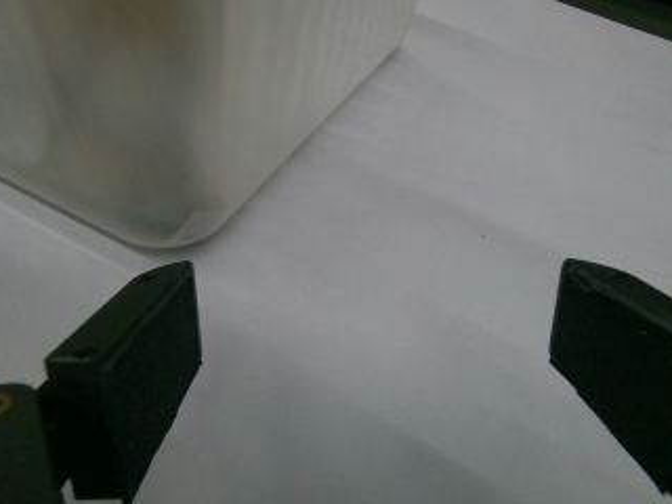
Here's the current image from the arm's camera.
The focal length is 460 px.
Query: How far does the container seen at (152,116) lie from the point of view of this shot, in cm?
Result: It's roughly 10.9 cm from the lens.
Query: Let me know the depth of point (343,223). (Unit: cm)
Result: Estimated at 17.4 cm.
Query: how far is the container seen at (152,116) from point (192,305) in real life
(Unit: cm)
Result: I get 5.0 cm.
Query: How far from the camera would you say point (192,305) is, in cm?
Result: 9.0 cm from the camera.
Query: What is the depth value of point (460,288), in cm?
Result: Around 16.2 cm.
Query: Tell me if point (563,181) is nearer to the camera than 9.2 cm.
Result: no
